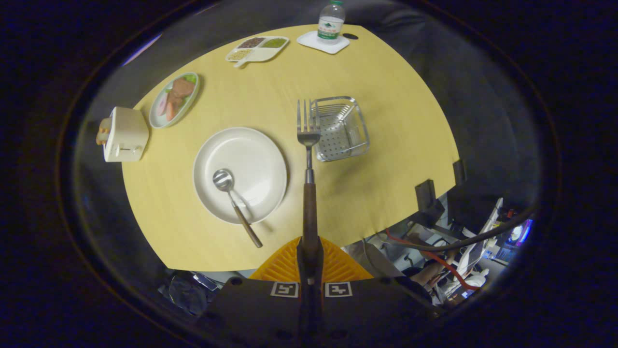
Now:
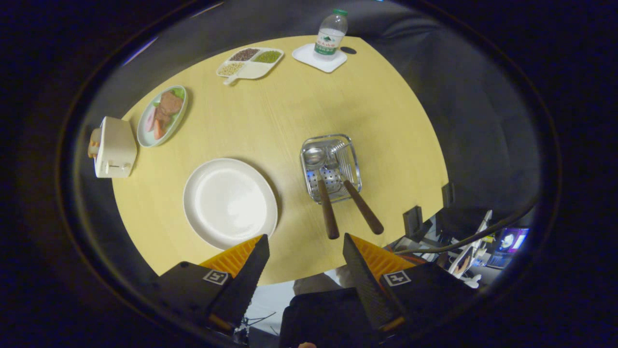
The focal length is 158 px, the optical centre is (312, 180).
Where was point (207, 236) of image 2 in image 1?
[215, 207]
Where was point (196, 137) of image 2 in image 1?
[208, 114]
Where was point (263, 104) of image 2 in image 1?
[273, 82]
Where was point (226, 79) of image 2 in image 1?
[235, 63]
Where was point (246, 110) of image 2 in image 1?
[256, 88]
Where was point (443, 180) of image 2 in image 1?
[454, 156]
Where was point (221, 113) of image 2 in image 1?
[233, 91]
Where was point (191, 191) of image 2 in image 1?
[201, 163]
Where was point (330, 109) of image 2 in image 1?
[337, 85]
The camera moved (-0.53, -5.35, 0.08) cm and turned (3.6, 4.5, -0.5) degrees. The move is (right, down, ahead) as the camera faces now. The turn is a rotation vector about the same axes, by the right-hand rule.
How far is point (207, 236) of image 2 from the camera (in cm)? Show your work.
Match in image 1: (215, 207)
Lens distortion: too large to triangulate
Estimated depth ~ 26.1 cm
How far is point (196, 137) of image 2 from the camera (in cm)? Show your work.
Match in image 1: (208, 114)
Lens distortion: too large to triangulate
Estimated depth ~ 27.9 cm
